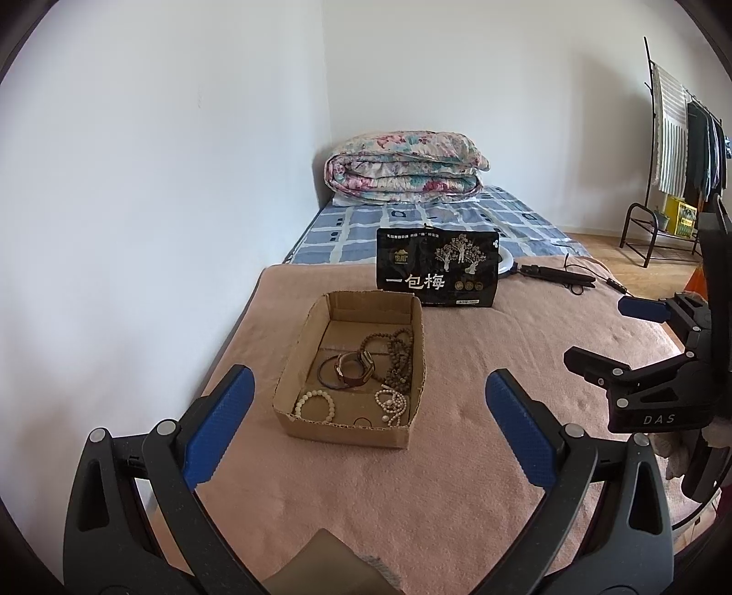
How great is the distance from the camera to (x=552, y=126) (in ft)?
4.341

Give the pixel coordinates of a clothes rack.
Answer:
(653, 137)

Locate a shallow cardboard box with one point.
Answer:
(414,348)

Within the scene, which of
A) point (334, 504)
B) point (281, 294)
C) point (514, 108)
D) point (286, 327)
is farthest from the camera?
point (514, 108)

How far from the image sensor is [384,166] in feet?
3.778

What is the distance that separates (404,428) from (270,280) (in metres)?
0.491

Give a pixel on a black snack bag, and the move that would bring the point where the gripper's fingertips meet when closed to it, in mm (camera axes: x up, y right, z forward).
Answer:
[437, 273], offset (63, 134, 394)

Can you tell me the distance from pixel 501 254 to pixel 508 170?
3.976ft

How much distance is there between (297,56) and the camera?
2.640 ft

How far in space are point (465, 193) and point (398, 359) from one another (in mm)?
1045

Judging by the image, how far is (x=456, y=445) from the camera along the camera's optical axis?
299 millimetres

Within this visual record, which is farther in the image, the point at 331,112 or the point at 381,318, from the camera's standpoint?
the point at 331,112

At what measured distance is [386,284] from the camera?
1.766 feet

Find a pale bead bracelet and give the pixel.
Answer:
(314,405)

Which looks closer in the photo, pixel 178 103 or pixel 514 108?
pixel 178 103

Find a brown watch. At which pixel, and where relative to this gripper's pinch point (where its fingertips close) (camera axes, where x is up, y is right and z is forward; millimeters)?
(353, 367), offset (-86, -20, 290)

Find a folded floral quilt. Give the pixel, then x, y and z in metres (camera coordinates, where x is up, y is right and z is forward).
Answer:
[403, 167], at (0.530, 0.159, 1.155)

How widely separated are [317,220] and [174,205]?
2.586ft

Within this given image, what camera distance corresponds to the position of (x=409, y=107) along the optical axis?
1.392 m

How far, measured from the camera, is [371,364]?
0.405 meters

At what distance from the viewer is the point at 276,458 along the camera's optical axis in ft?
0.972

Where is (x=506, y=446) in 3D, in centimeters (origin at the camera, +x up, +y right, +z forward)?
(-19.7, 17.5, 28.4)

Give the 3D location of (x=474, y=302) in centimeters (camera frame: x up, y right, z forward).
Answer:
(-2.6, 21.0, 52.5)
